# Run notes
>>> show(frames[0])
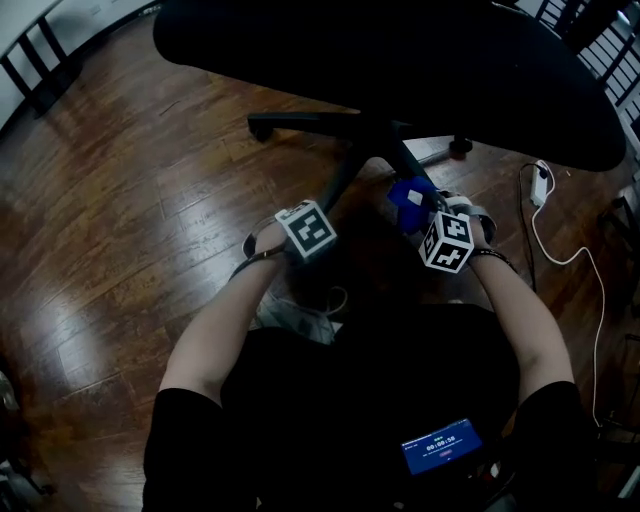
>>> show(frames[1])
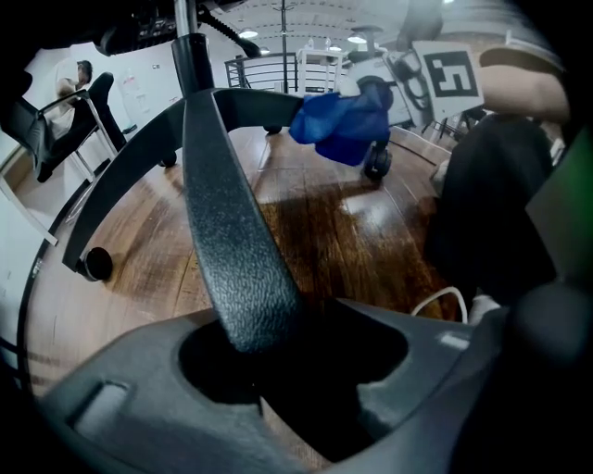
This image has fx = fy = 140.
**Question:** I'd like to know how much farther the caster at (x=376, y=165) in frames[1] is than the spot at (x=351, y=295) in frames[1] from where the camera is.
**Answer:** 4.6 inches

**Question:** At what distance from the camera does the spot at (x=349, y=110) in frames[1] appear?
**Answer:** 4.9 inches

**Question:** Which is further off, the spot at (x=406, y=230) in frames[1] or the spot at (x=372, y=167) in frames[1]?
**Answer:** The spot at (x=372, y=167) in frames[1]

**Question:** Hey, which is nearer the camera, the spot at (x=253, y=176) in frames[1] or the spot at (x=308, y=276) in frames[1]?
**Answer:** The spot at (x=308, y=276) in frames[1]

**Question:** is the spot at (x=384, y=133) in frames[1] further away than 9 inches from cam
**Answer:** No

